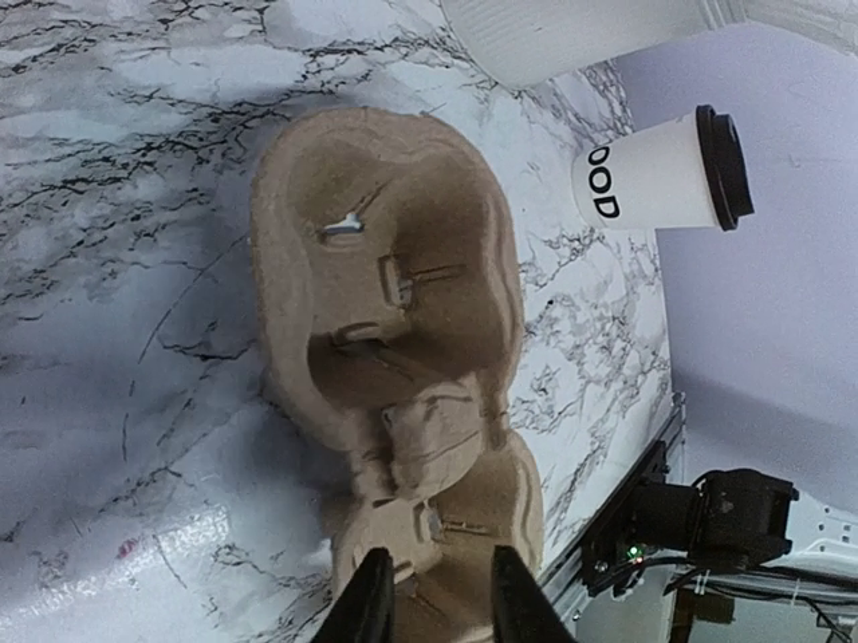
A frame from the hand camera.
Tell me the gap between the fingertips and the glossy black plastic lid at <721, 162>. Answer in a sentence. From the fingertips, the distance to the glossy black plastic lid at <721, 162> comes to 10.7 inches.
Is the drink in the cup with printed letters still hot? The photo can't show whether there is a drink inside or how warm it is.
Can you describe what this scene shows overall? A brown molded-pulp holder lies on a white surface with dark marble veining, with two dark gripper fingers showing at the bottom edge. A white cup with a black lid is to its right, and part of another white cup-like object shows at the top. A black device with cables is at the lower right.
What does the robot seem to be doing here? It seems to be working with takeout cups and a drink carrier, perhaps to load the cups into it.
